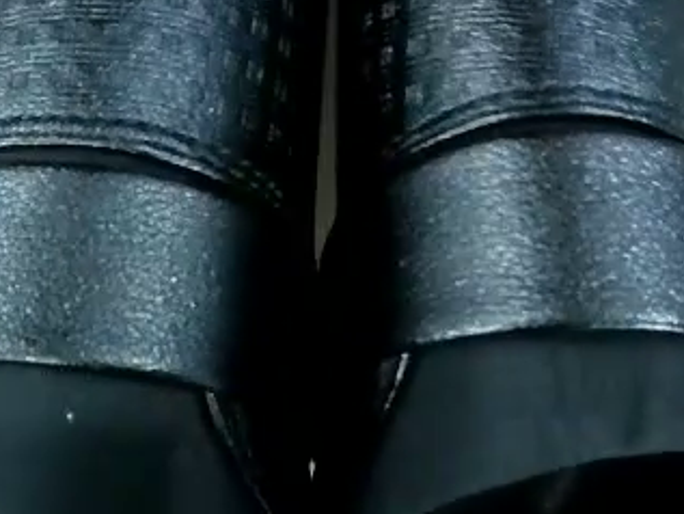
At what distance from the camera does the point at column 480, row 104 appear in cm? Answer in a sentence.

The distance between the lens and the point at column 480, row 104 is 10.1 cm.

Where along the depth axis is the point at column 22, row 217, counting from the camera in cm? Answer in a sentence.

From the viewpoint of this photo, the point at column 22, row 217 is 9.1 cm away.

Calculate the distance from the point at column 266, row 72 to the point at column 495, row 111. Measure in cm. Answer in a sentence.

The straight-line distance between the point at column 266, row 72 and the point at column 495, row 111 is 3.2 cm.

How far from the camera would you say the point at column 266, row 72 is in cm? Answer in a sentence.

The point at column 266, row 72 has a depth from the camera of 10.7 cm.

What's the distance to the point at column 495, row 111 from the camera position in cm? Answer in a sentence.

The depth of the point at column 495, row 111 is 10.0 cm.

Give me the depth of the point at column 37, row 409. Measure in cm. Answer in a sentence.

From the lens, the point at column 37, row 409 is about 8.7 cm away.

